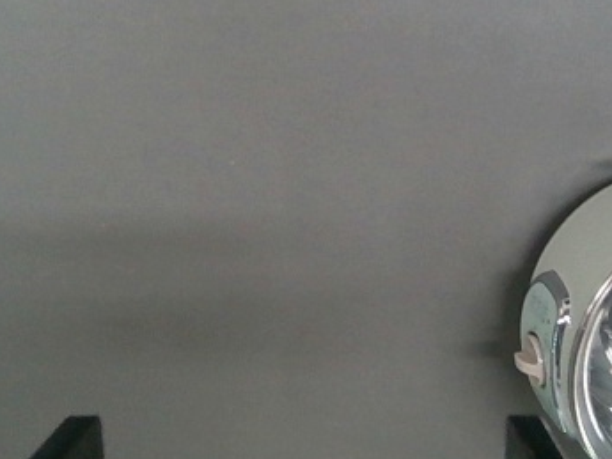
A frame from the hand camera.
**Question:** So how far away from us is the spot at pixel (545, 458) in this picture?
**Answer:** Measured from the camera, the spot at pixel (545, 458) is 12.8 cm away.

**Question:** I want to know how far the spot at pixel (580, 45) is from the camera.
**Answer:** The spot at pixel (580, 45) sits 53.2 cm from the camera.

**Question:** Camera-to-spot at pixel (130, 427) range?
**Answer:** The spot at pixel (130, 427) appears at a camera distance of 64.5 cm.

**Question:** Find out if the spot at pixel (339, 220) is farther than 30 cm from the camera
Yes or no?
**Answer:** yes

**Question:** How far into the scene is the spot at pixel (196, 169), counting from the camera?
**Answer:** The distance between the lens and the spot at pixel (196, 169) is 57.7 cm.

